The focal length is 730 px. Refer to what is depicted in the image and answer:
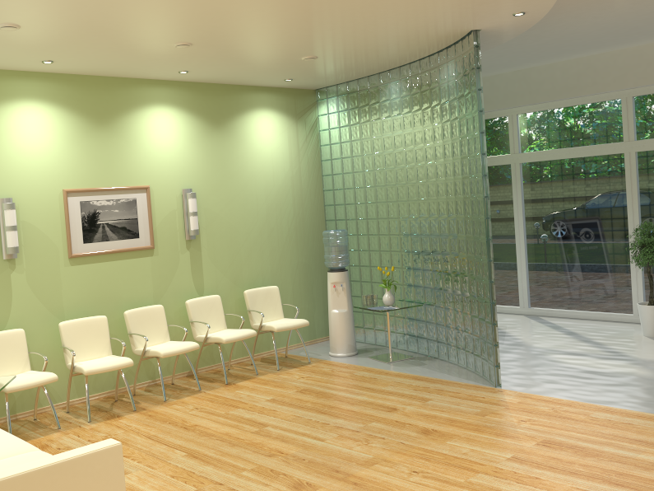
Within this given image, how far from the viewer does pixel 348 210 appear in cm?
946

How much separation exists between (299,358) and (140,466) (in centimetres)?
355

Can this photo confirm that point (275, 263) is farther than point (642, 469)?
Yes

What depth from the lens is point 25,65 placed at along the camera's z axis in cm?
671

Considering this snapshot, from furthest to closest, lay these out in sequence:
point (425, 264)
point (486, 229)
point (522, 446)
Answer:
point (425, 264), point (486, 229), point (522, 446)

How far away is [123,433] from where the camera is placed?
20.5ft

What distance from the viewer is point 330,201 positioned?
9701mm

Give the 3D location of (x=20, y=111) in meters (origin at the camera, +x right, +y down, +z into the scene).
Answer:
(-2.98, -1.30, 6.93)

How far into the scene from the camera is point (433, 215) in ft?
26.7

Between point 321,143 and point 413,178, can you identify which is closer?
point 413,178

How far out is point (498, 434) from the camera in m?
5.70

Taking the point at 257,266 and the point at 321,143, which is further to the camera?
the point at 321,143

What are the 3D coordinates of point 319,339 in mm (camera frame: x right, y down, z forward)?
(-102, 1238, 9726)

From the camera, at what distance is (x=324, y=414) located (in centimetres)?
647

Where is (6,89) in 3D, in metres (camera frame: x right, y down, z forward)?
(-3.08, -1.50, 6.83)

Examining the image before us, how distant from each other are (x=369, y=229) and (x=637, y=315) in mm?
3669

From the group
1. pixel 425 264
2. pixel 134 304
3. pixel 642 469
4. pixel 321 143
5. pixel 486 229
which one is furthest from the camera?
pixel 321 143

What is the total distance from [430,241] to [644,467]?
377 cm

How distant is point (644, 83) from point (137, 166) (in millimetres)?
6240

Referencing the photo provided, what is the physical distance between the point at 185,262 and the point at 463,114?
3460 millimetres

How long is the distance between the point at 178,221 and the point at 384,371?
2.82 meters

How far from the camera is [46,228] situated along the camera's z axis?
7.11 meters

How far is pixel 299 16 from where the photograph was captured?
5763mm
